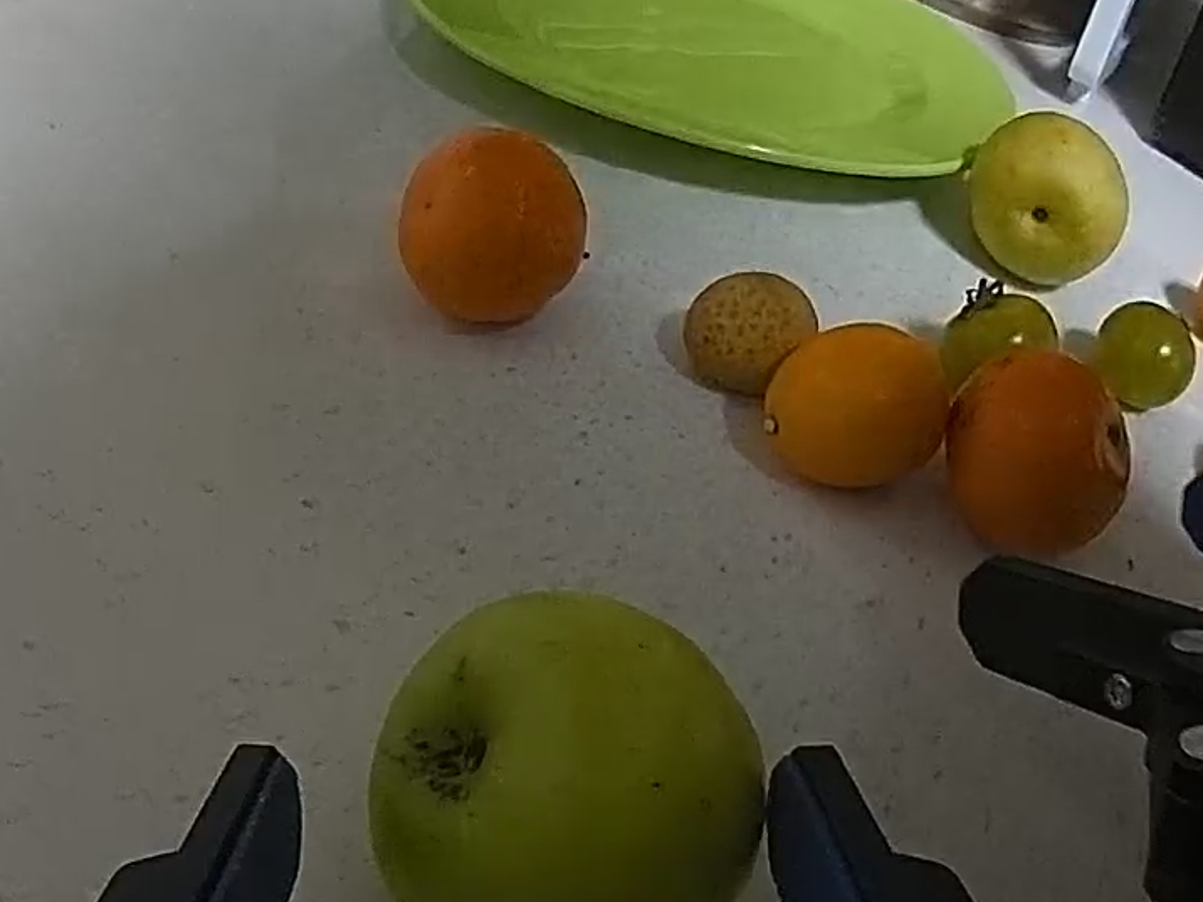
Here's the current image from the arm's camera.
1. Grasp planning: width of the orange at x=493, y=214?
0.039 metres
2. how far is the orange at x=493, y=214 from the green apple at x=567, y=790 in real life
About 0.131 metres.
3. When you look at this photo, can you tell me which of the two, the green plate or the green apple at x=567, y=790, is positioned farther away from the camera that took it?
The green plate is more distant.
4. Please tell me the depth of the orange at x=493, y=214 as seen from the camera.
Roughly 0.201 metres from the viewpoint.
